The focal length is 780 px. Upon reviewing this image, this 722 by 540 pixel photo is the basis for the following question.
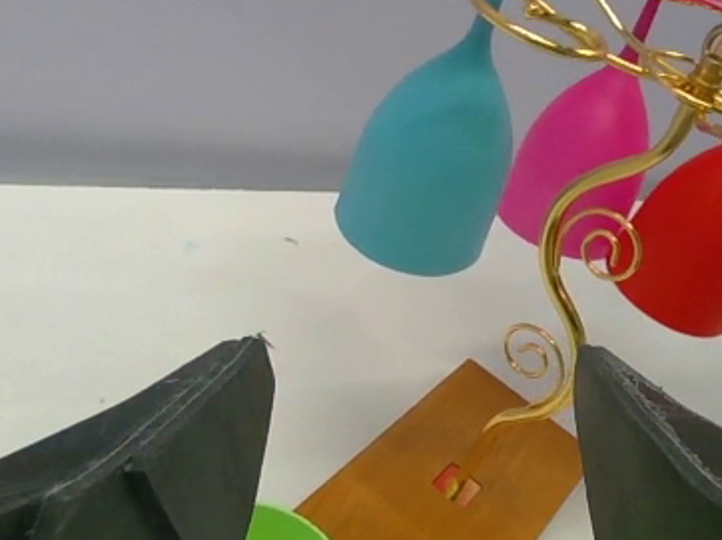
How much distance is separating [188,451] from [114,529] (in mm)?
24

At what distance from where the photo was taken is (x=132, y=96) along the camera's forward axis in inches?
26.54

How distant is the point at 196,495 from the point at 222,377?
0.066ft

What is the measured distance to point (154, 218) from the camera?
66.2 cm

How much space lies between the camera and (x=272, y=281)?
0.639 meters

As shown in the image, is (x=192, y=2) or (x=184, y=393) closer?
(x=184, y=393)

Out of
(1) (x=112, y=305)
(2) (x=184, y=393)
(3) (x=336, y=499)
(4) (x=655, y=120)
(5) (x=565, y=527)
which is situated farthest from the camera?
(4) (x=655, y=120)

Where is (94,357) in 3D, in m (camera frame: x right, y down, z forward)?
(-0.175, 0.058, 0.537)

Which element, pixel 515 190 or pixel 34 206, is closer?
pixel 515 190

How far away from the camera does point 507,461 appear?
530mm

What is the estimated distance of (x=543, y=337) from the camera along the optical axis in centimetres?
66.0

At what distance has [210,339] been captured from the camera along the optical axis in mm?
575

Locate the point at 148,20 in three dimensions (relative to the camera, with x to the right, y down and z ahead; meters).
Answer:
(-0.166, -0.196, 0.632)

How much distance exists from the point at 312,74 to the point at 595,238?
1.300 ft

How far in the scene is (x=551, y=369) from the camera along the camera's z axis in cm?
64.1

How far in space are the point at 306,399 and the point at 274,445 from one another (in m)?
0.047

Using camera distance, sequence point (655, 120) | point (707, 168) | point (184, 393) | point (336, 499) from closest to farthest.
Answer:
point (184, 393)
point (707, 168)
point (336, 499)
point (655, 120)

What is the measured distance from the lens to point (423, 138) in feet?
1.197

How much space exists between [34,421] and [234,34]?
1.133 ft

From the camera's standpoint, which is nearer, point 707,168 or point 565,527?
point 707,168

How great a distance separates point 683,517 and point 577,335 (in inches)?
12.95

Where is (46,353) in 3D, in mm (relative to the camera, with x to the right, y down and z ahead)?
(-203, 55, 531)

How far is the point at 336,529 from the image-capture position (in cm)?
46.0
